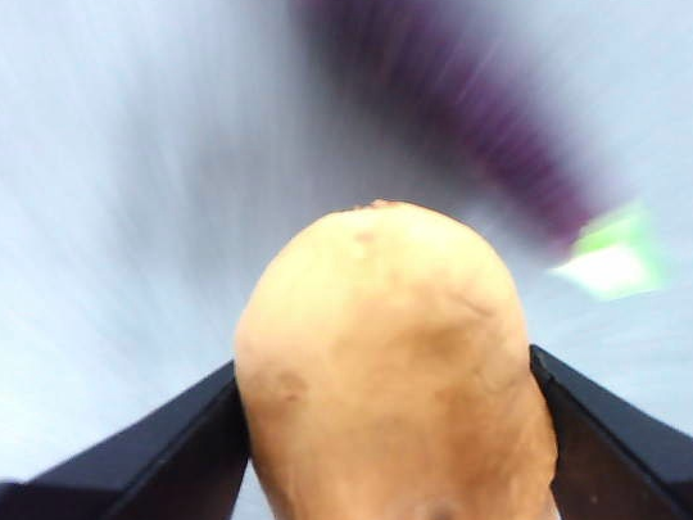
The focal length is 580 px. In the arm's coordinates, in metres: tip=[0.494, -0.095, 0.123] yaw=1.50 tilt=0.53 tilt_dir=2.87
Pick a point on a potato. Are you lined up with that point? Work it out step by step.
Potato: at (392, 376)
Where the gripper would land: (393, 366)
Gap right in the image ≈ -0.005 m
Gap up in the image ≈ 0.001 m
Image right, in the arm's axes = (cos(yaw), sin(yaw)) = (cos(1.50), sin(1.50)) = (0.071, 0.997)
Image up, in the arm's axes = (-sin(yaw), cos(yaw)) = (-0.997, 0.071)
Move = gap right × image right + gap up × image up = -0.005 × (0.071, 0.997) + 0.001 × (-0.997, 0.071) = (-0.001, -0.005) m
Goal = tip + move = (0.494, -0.095) + (-0.001, -0.005) = (0.493, -0.100) m
Distance to move = √((-0.001)² + (-0.005)²) = 0.005 m
Lined up (within 0.02 m)? 0.005 < 0.02, so yes
